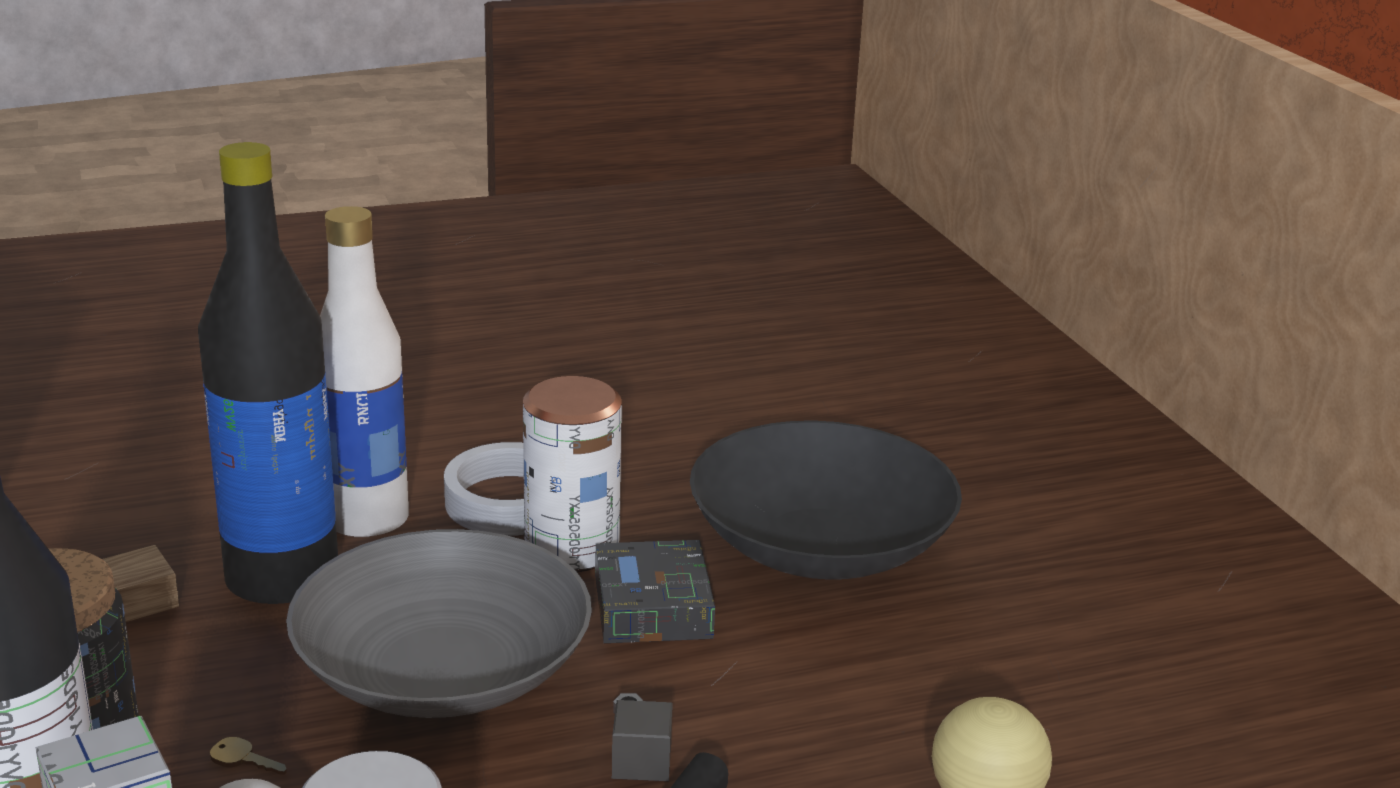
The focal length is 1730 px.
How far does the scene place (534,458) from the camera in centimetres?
115.2

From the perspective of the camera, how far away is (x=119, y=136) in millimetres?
3758

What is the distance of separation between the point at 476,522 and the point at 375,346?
152 mm

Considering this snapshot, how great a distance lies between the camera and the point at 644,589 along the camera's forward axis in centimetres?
112.3

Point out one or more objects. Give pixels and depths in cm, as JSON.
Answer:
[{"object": "cube", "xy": [642, 740], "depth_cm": 98.1}, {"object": "bowl", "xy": [439, 621], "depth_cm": 112.1}]

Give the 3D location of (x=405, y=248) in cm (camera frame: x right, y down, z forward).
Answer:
(-28.8, -14.2, 168.6)

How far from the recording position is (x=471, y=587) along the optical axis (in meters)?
1.14

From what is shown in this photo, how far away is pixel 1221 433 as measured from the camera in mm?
1358

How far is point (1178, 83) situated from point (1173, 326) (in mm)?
195

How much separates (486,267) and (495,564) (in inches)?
22.31

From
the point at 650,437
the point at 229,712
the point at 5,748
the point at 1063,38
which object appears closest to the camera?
the point at 5,748

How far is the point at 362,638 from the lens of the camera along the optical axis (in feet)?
3.59

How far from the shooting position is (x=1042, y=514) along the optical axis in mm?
1278

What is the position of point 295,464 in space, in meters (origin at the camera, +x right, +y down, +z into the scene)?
(-0.258, 0.045, 1.100)

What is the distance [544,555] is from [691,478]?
0.14 m

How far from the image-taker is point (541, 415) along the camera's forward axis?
1.13m

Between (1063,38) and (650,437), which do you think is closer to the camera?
(650,437)

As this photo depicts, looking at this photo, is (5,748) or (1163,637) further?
(1163,637)
